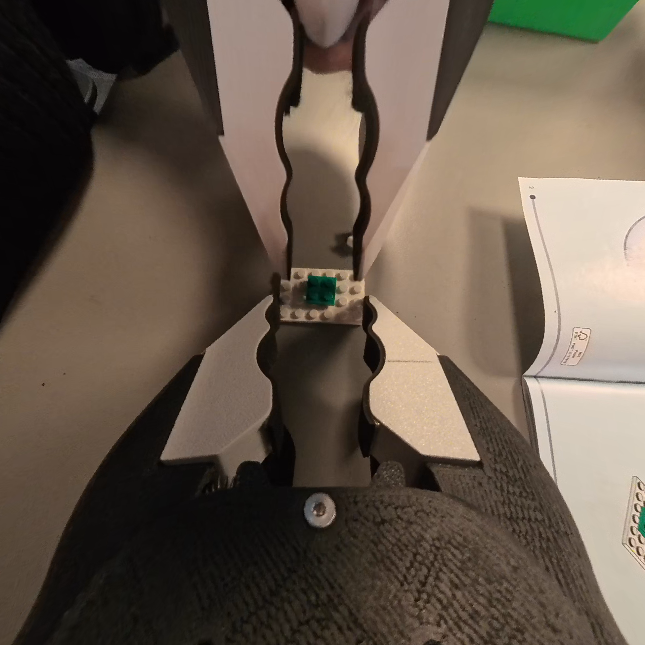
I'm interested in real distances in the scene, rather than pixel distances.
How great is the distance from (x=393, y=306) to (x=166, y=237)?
144 millimetres

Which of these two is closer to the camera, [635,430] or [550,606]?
[550,606]

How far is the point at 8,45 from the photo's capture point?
124mm

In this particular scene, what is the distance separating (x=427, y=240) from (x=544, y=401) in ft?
0.361

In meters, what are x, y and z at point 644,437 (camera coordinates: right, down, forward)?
(0.164, 0.058, 0.138)

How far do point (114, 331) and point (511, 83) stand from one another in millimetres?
337

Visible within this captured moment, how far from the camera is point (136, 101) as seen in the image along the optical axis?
19.7cm

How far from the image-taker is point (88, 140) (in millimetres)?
179

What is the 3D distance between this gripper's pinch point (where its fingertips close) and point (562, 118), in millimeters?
238

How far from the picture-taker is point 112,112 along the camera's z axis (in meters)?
0.193

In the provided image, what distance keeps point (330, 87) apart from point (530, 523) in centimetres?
27.3

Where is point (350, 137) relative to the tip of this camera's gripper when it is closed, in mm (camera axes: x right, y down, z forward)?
(21, -119, 41)

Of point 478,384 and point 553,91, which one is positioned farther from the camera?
point 553,91

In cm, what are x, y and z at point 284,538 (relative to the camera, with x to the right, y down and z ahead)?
(-0.6, 3.7, 4.7)

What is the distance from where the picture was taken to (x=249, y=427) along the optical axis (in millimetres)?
69

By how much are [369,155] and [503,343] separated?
0.124 metres

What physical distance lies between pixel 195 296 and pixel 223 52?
0.353 ft

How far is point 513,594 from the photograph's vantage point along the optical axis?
4.1 cm

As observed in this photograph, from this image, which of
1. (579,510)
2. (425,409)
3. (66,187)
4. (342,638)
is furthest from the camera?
(66,187)

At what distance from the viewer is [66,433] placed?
13.2cm

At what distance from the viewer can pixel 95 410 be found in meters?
0.135

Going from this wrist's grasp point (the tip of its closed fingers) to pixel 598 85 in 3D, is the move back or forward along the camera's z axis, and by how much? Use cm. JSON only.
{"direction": "forward", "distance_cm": 6.6}

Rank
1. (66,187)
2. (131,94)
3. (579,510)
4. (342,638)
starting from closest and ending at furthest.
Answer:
(342,638) → (579,510) → (66,187) → (131,94)

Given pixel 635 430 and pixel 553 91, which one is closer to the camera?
pixel 635 430

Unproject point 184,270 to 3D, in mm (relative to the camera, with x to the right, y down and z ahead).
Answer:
(-81, -30, 160)

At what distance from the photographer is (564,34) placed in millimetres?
233

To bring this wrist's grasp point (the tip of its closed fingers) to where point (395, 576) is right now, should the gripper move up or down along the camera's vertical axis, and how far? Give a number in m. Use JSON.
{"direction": "down", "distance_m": 0.053}
